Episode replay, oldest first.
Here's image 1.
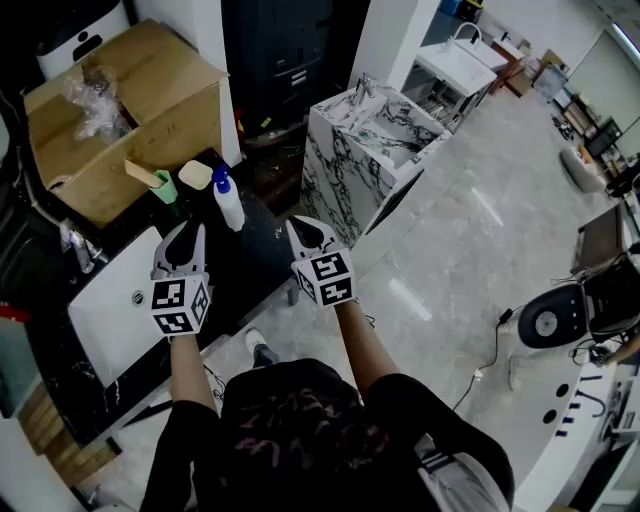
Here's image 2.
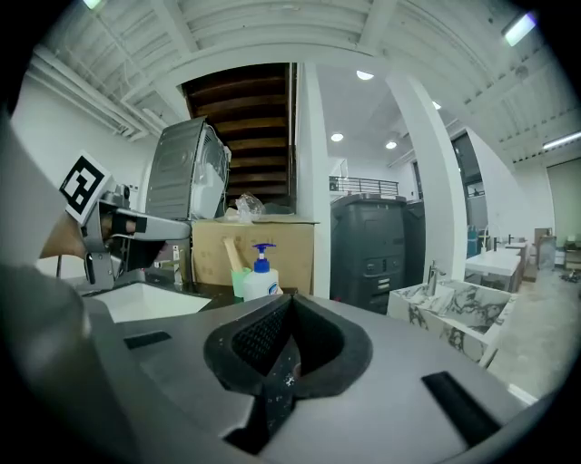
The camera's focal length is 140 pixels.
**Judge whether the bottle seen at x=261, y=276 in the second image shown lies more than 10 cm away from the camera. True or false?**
True.

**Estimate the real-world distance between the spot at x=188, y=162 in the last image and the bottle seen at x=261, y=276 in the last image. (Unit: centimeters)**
About 105.3 cm.

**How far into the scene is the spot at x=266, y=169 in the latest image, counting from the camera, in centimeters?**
About 208.6 cm.

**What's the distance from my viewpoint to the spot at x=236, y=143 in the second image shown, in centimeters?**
About 169.9 cm.

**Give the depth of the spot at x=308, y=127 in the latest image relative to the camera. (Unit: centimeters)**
About 84.7 cm.

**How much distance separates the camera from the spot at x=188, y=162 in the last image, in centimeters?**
About 80.0 cm.

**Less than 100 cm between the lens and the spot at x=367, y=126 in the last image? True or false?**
False.

